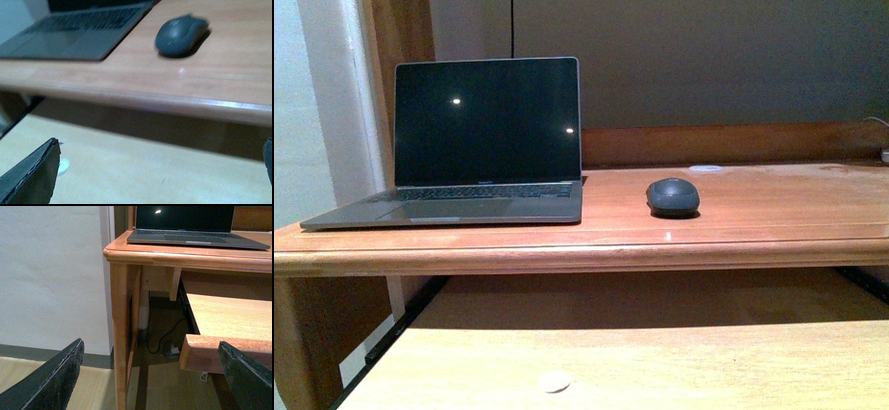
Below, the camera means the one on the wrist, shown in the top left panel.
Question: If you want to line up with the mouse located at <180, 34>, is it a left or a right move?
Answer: Right

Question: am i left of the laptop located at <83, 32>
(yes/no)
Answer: No

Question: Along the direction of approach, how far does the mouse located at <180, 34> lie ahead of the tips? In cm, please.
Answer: About 22.2 cm

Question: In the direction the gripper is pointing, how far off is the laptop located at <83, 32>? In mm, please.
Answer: About 362 mm

